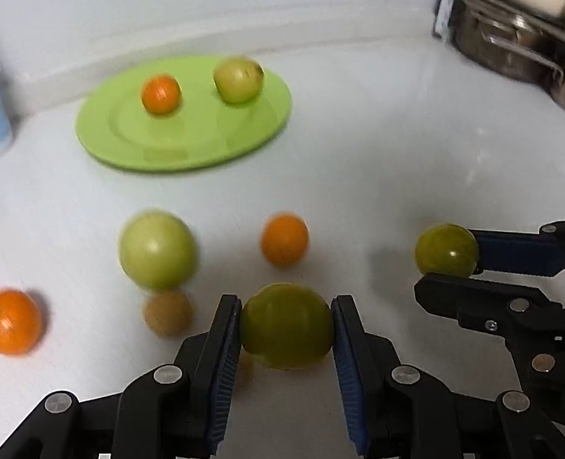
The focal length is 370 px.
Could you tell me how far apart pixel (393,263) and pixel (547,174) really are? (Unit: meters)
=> 0.256 m.
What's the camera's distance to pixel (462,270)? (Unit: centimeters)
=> 14.2 cm.
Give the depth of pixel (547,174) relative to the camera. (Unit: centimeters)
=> 34.1 cm.
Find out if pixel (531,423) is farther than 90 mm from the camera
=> No.
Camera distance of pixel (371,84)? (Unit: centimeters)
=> 43.4 cm.
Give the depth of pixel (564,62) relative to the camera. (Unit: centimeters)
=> 44.6 cm.
